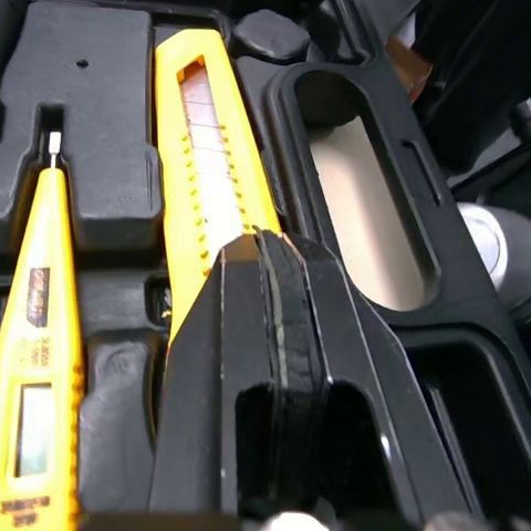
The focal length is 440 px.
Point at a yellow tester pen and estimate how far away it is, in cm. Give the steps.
Position in the image: (30, 365)
Endpoints: (0, 329), (81, 336)
Apparent span = √((81 − 0)² + (336 − 329)²) = 81 px
True span ≈ 1.6 cm
Distance = focal length × true span / apparent span = 440 × 1.6 / 81 = 8.7 cm
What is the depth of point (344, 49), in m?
0.158
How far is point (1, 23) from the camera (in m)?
0.128
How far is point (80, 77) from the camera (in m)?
0.124
